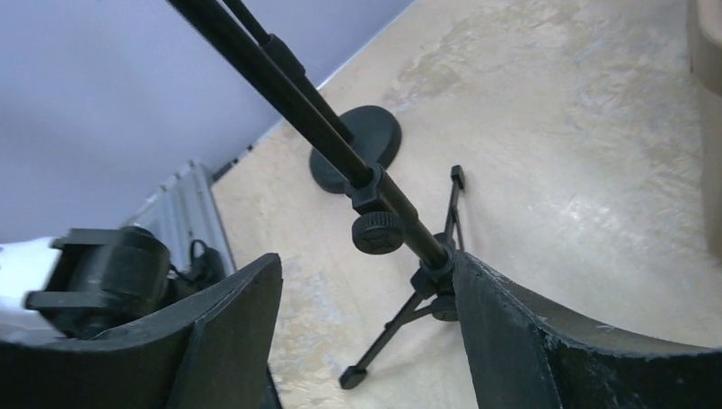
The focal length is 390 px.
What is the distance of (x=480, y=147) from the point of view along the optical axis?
0.346 m

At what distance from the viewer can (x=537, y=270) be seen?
0.869 feet

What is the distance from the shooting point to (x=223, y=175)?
58.3 centimetres

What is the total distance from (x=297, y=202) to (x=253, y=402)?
340 mm

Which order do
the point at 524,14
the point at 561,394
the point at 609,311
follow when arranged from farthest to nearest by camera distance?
the point at 524,14
the point at 609,311
the point at 561,394

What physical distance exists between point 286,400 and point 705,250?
1.007ft

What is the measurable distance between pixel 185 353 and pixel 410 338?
240 millimetres

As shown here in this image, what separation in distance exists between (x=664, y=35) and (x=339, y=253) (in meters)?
0.326

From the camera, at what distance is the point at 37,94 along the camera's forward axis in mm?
473

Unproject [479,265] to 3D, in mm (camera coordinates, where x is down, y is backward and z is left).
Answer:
(20, -126, -39)

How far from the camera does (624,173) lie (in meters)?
0.269

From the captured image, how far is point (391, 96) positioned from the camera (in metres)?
0.452

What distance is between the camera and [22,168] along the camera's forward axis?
51.2 cm

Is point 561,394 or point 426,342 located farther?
point 426,342

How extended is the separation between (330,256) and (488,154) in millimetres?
171

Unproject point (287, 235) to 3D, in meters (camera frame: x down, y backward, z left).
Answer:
(0.034, -0.417, 0.078)

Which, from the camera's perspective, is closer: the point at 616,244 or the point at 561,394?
the point at 561,394

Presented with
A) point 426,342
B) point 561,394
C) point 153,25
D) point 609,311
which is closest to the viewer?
point 561,394

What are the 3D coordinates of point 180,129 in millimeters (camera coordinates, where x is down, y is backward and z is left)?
(-107, -567, 259)

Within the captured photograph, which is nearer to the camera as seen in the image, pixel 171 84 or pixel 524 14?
pixel 524 14

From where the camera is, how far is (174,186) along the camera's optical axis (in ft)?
1.969

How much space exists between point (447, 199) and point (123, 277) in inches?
10.28

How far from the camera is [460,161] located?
1.150 ft
